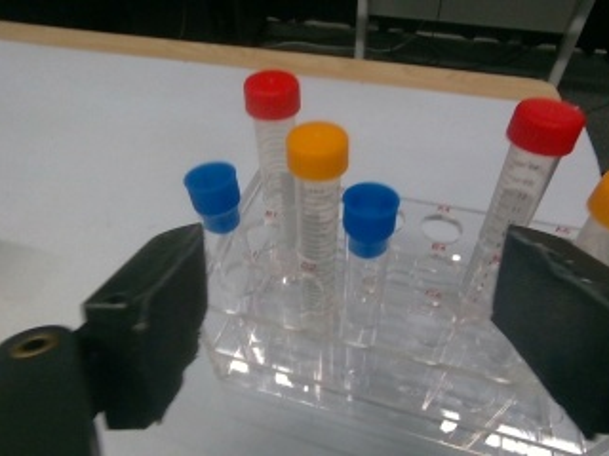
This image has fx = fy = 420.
<question>How long is the blue cap at pixel (370, 198)? Give it in centimetres.</question>
<answer>2.7 centimetres</answer>
<question>More than 4 centimetres wide: is that true of the blue cap at pixel (370, 198)? (Y/N)</question>
<answer>N</answer>
<question>What's the minimum gripper opening that fits around the red cap at pixel (547, 124)? Give it in centimetres.</question>
<answer>2.0 centimetres</answer>
<question>How far are the blue cap at pixel (370, 198) and the red cap at pixel (547, 124) from each other? Give it in centimetres.</question>
<answer>5.9 centimetres</answer>
<question>Checking: how far is the red cap at pixel (547, 124) from my camera right now? Give it in centimetres.</question>
<answer>12.8 centimetres</answer>
